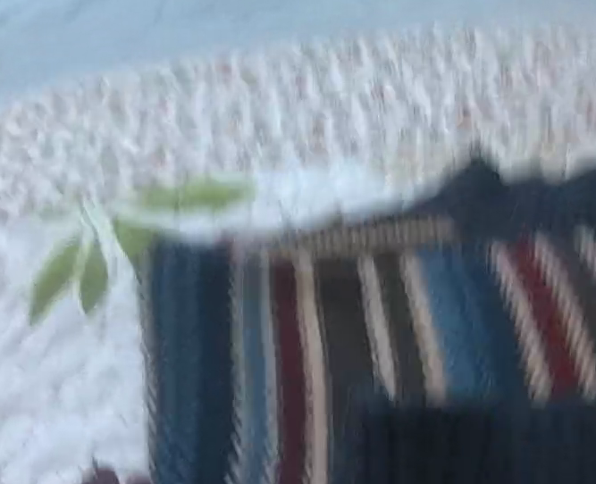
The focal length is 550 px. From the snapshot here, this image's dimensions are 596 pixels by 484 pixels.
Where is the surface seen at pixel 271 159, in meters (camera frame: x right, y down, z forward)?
(-0.016, -0.050, 0.328)

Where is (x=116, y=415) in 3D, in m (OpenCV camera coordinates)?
(-0.077, 0.072, 0.215)

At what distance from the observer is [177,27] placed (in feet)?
1.557

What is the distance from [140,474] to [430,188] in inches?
8.25

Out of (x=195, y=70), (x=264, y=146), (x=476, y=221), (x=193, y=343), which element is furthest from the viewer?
(x=195, y=70)

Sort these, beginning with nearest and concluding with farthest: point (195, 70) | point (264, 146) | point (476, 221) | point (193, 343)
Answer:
point (193, 343) → point (476, 221) → point (264, 146) → point (195, 70)

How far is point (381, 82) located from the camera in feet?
1.251

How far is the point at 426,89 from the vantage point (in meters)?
0.371

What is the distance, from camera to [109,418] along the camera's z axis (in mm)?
214

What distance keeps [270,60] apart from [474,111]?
0.160m

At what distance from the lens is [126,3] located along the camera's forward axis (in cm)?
52.5

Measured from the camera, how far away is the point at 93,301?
25.7 centimetres

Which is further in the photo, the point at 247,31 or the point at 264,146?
the point at 247,31

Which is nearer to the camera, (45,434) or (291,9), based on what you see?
(45,434)

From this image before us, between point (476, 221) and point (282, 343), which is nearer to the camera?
point (282, 343)

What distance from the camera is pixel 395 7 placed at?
467 millimetres

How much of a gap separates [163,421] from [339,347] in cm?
7.2

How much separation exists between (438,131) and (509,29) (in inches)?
7.10

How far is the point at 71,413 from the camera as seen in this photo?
21.6cm

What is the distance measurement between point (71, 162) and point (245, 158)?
0.382ft

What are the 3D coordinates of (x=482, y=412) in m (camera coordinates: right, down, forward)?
(0.067, 0.059, 0.183)

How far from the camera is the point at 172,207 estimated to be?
0.301 meters

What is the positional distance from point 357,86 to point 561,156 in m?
0.147
